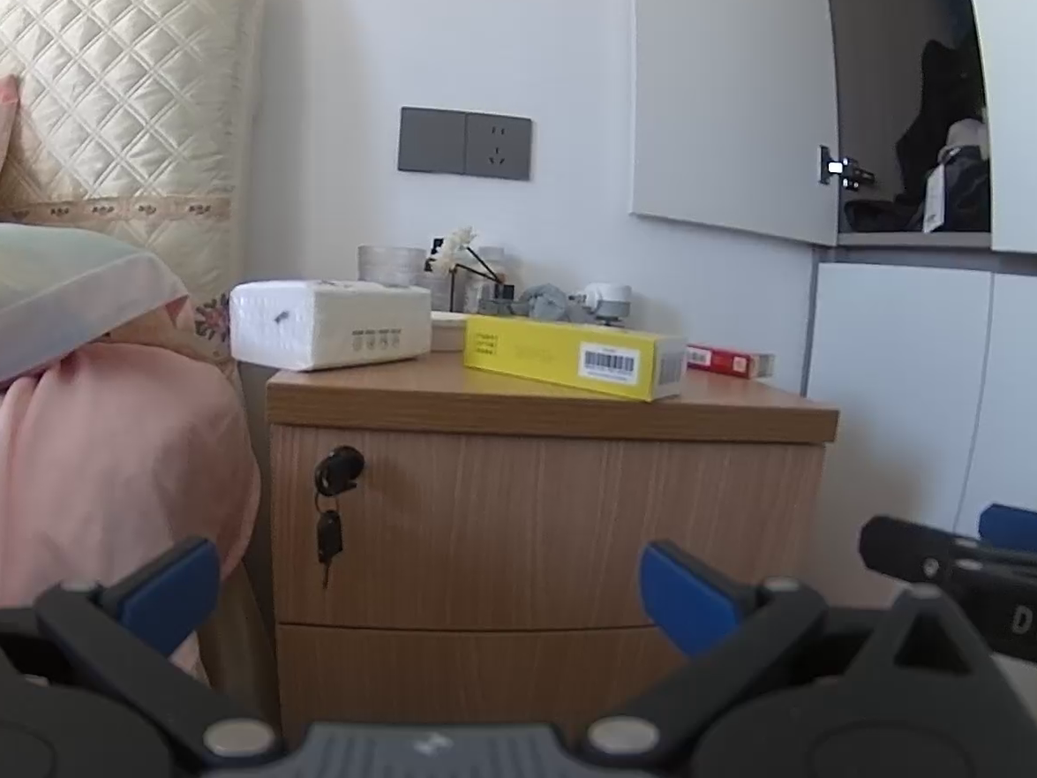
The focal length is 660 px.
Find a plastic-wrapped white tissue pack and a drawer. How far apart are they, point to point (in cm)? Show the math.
Plastic-wrapped white tissue pack: pixel (297, 325), depth ≈ 42.4 cm
Drawer: pixel (464, 532), depth ≈ 41.8 cm
Difference across the image ≈ 17.4 cm
Depth difference = 42.4 - 41.8 = 0.6 cm
Distance = √(difference across the image² + depth difference²) = √(17.4² + 0.6²) = 17.4 cm
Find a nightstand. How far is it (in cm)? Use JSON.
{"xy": [503, 508], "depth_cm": 41.7}
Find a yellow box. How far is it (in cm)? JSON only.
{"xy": [591, 357], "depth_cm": 42.3}
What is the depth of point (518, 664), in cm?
43.9
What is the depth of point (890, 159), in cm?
82.6
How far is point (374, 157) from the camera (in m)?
0.80
